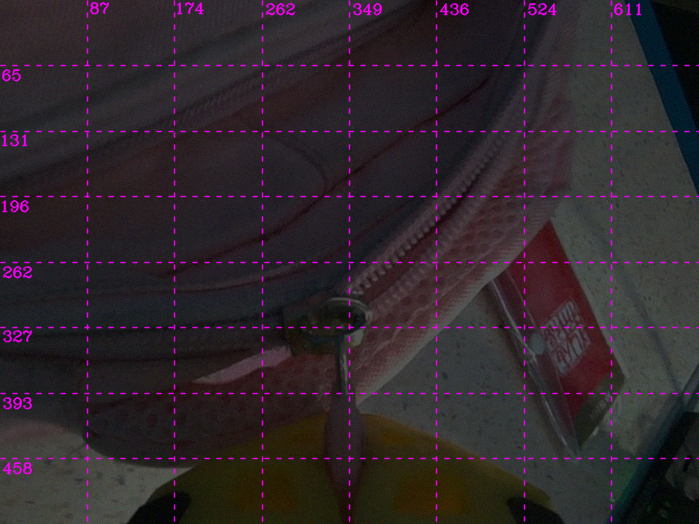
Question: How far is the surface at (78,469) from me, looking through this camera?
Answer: 6.2in

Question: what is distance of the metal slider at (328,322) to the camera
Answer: 3.7in

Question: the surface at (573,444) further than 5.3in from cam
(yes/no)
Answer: yes

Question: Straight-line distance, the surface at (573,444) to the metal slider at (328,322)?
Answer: 9.9in

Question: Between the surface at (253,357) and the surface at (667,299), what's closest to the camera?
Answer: the surface at (253,357)

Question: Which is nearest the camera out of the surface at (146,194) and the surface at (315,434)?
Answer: the surface at (315,434)

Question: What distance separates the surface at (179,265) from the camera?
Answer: 5.9in

